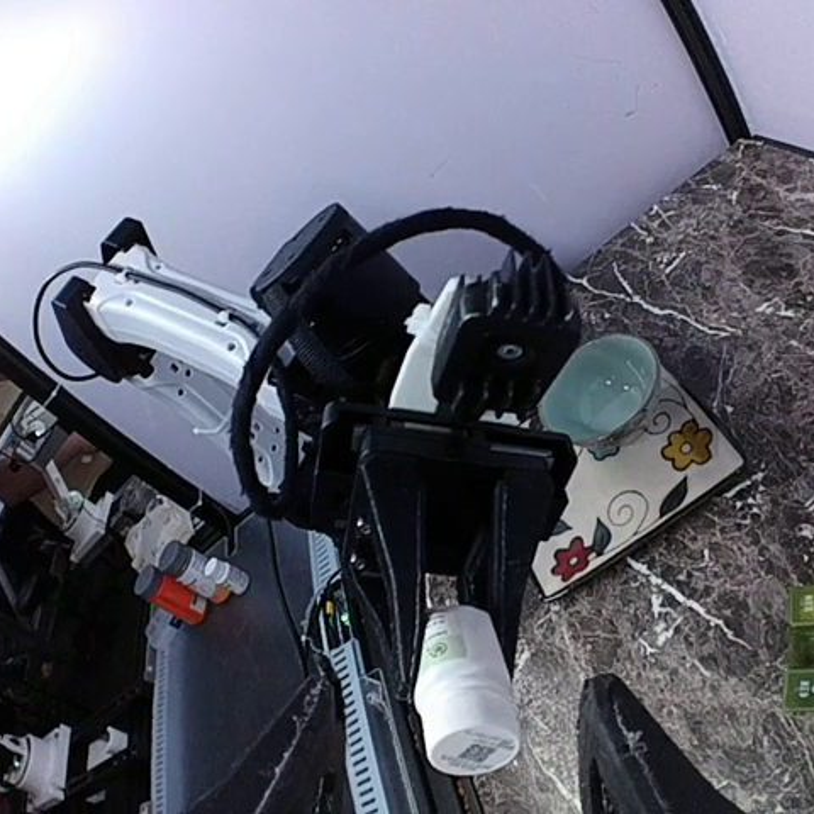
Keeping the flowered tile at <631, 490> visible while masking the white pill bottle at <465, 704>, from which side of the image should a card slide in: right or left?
Left.
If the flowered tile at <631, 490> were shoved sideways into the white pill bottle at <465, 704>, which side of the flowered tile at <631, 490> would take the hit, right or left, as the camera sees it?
Left.
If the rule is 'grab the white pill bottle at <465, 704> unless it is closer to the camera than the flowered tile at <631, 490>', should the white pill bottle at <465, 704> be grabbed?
No.
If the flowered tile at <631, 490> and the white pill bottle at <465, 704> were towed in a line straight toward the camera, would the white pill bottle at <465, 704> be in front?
Yes.
